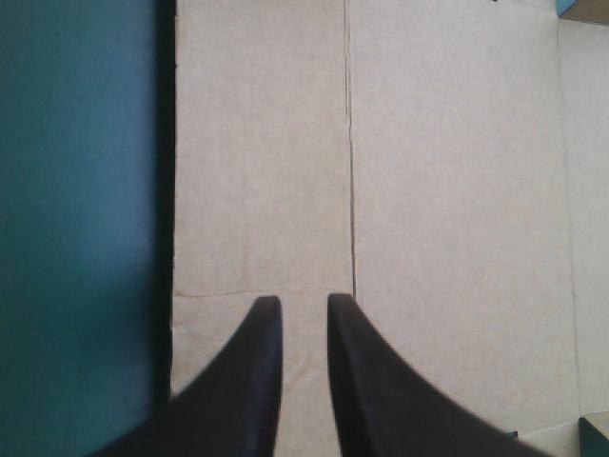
Query: Estimate depth: the spot at pixel [581, 148]. Give it in mm. Reply in plain English.
Result: Looking through the camera, the spot at pixel [581, 148] is about 313 mm away.
Query: Estimate depth: the spot at pixel [212, 314]. Give it in mm. Reply in plain English.
Result: Looking through the camera, the spot at pixel [212, 314] is about 201 mm away.
Query: Estimate depth: the spot at pixel [461, 124]. Give it in mm. Reply in plain English.
Result: Looking through the camera, the spot at pixel [461, 124] is about 269 mm away.
Query: Estimate depth: the spot at pixel [401, 69]. Give it in mm. Reply in plain English.
Result: Looking through the camera, the spot at pixel [401, 69] is about 253 mm away.
